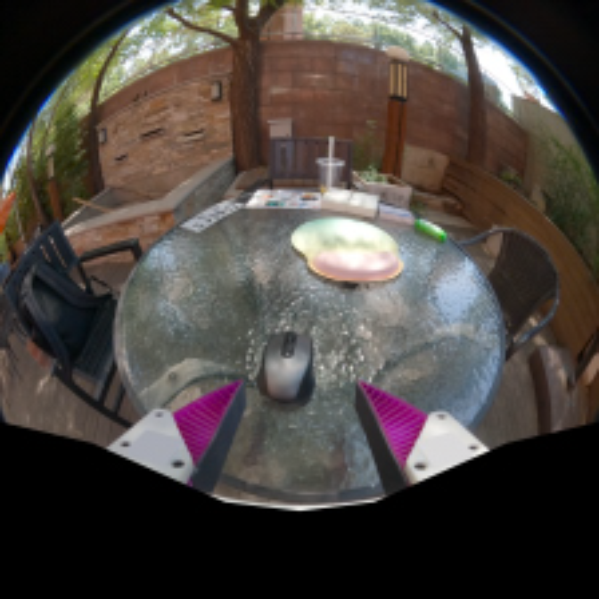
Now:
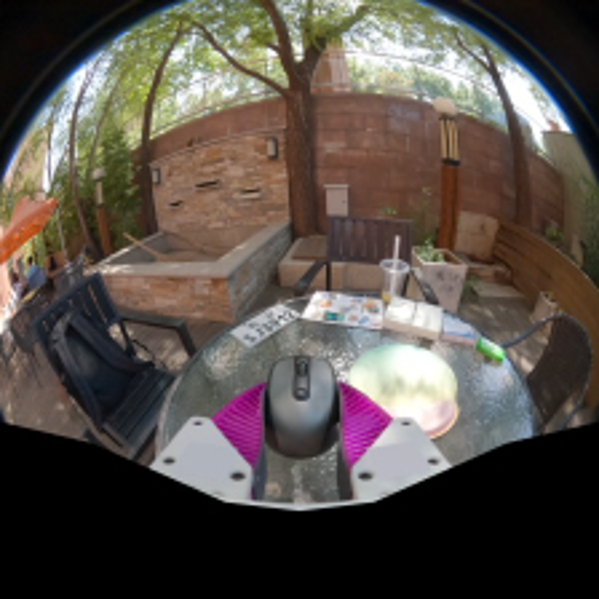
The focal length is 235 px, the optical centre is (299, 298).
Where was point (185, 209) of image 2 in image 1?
[130, 161]
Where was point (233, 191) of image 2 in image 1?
[177, 135]
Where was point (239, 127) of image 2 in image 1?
[185, 76]
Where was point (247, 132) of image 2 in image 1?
[192, 79]
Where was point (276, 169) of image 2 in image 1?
[220, 110]
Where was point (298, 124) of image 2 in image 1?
[244, 68]
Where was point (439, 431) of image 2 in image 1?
[385, 275]
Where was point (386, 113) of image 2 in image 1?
[336, 57]
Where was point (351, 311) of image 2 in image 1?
[291, 199]
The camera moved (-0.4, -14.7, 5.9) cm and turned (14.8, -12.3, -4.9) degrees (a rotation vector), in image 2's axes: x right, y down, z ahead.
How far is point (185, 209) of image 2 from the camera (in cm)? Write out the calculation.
Match in image 1: (130, 161)
Lens distortion: too large to triangulate
Depth by eye ≈ 348.6 cm
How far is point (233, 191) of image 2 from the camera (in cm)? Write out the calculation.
Match in image 1: (177, 135)
Lens distortion: too large to triangulate
Depth by eye ≈ 317.6 cm
